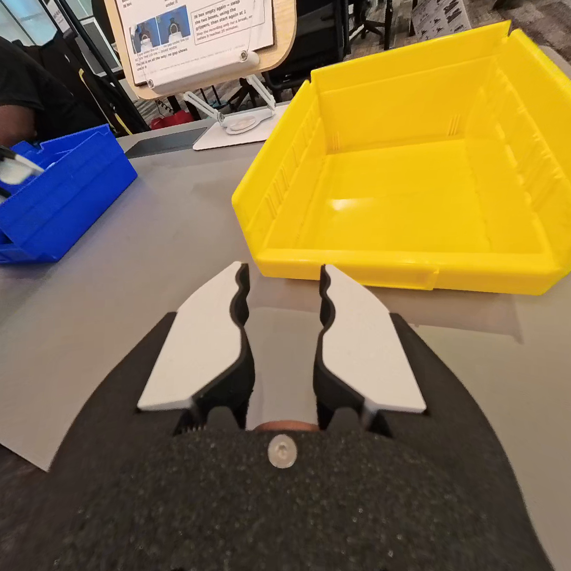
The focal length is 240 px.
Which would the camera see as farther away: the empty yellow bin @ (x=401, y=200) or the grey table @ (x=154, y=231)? grey table
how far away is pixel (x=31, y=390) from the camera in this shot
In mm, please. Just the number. 254
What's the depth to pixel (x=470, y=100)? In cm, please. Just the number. 29.5
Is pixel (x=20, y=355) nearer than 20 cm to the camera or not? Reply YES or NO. NO
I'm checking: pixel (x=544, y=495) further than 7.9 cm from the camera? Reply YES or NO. YES
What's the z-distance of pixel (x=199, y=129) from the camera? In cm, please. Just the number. 63.7
